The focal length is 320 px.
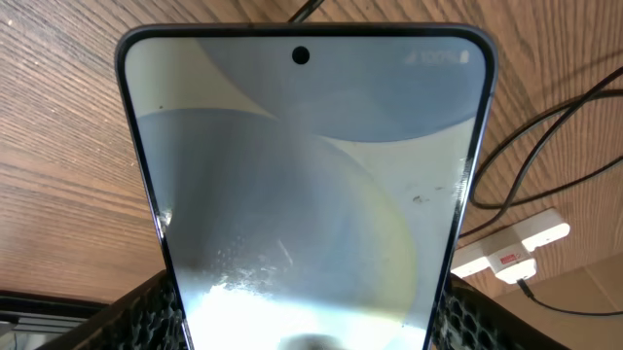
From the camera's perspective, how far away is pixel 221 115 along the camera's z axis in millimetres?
67

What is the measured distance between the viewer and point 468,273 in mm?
460

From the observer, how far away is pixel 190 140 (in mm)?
69

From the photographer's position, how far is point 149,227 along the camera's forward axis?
27.5 centimetres

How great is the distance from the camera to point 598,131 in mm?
294

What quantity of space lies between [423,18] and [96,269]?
1.172ft

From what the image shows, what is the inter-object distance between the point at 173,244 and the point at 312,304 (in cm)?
4.1

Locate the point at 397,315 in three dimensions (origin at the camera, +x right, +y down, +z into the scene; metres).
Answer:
(0.024, 0.039, 0.089)

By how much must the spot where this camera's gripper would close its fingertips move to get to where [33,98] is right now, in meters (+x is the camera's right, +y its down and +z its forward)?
(-0.149, -0.075, 0.073)

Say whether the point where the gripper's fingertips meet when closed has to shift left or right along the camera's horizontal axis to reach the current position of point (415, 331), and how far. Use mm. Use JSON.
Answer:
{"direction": "right", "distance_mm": 30}

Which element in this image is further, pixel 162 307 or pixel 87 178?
pixel 87 178

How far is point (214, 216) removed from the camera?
0.255 feet

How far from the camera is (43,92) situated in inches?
6.56

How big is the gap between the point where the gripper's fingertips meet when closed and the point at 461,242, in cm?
40.5

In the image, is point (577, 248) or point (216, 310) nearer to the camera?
point (216, 310)

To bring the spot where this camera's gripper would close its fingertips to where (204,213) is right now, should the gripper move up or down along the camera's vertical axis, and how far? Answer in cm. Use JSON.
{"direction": "up", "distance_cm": 2.4}

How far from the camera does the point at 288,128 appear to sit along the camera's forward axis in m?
0.067

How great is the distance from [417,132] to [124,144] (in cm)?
19.9

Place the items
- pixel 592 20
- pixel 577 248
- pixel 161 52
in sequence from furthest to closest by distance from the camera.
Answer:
pixel 577 248 → pixel 592 20 → pixel 161 52

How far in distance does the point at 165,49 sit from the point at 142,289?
57 millimetres

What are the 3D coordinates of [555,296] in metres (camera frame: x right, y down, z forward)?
(0.531, 0.263, 0.683)

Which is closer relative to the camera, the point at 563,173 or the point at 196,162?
the point at 196,162

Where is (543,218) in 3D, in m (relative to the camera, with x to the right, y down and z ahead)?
(0.301, 0.056, 0.407)

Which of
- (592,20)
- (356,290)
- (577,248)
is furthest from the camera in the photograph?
(577,248)

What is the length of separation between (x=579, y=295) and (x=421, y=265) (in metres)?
0.823

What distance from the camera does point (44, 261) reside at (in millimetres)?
282
